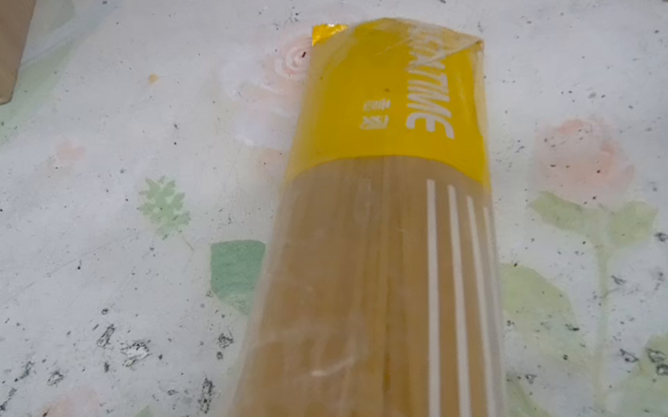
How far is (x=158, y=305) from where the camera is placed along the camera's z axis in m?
0.21

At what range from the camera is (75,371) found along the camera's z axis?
0.646ft

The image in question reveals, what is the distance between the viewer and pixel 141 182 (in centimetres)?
24.5

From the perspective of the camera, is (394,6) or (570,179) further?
(394,6)

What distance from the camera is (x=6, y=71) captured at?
28.8 cm

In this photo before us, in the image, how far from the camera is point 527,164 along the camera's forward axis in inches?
9.07

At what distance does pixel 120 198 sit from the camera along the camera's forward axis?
0.24 metres

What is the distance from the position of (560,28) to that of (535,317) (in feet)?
0.54

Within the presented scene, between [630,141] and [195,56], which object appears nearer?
[630,141]

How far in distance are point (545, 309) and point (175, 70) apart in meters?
0.23

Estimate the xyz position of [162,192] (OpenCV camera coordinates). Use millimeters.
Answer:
(-83, -6, 241)

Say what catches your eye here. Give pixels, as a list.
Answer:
- yellow-ended bag (374,334)

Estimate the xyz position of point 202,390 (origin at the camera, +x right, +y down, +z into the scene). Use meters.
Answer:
(-0.052, 0.069, 0.188)

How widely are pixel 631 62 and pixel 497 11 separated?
0.08 metres

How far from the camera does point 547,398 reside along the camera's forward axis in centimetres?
17.4

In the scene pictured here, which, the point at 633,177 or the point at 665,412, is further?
the point at 633,177

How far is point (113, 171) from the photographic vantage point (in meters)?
0.25

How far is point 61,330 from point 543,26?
0.28 m
